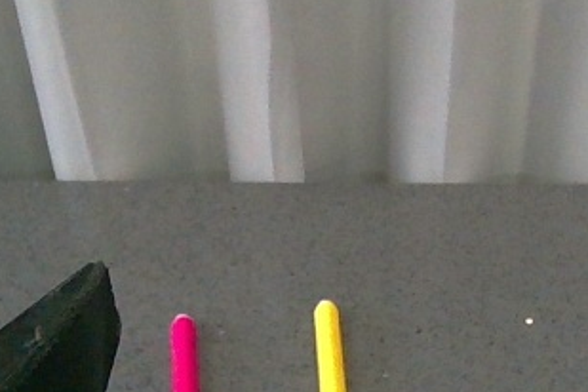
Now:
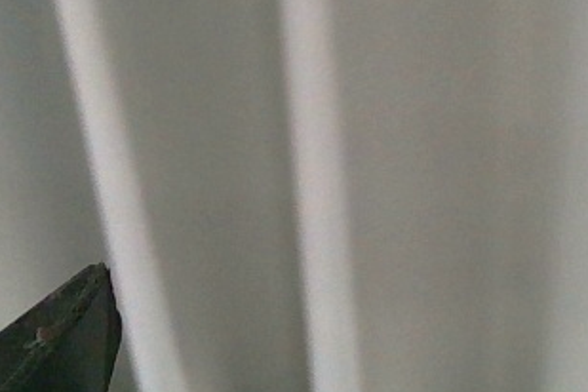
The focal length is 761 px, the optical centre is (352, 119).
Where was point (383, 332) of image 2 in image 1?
[88, 59]
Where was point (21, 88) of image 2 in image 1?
out of view
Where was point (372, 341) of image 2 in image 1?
[80, 67]
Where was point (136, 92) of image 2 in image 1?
out of view
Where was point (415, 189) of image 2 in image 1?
out of view
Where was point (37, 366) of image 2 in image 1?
on the gripper
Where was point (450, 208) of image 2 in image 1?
out of view
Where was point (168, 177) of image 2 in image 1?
out of view
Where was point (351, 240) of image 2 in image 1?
out of view
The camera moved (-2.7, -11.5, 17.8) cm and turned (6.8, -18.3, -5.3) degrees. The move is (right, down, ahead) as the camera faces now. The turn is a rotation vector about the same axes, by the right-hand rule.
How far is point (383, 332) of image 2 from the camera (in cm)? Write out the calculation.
Match in image 1: (88, 59)
Lens distortion: small
Corrected for the turn = (88, 59) rotated by (-6.8, 18.3, 5.3) degrees = (343, 139)
Disparity in y = 139 - 332 = -193 px
Pixels from centre = 139 - 119 = 20 px
Depth = (focal length · move down - pixels from centre · move ahead) / disparity = (761 · (-11.5) - 20 · 17.8) / (-193) = (-8751.5 - 356) / (-193) = -9107.5 / (-193) = 47.2 cm
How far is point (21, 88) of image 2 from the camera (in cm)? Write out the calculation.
Match in image 1: out of view, so can't triangulate
Depth by eye ≈ 51.6 cm
